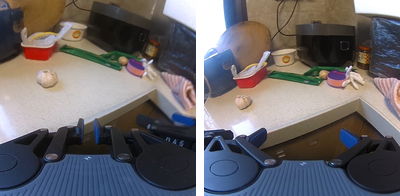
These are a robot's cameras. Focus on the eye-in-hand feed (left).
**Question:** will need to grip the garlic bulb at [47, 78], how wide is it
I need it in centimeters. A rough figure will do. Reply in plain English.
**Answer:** Just about 5 cm.

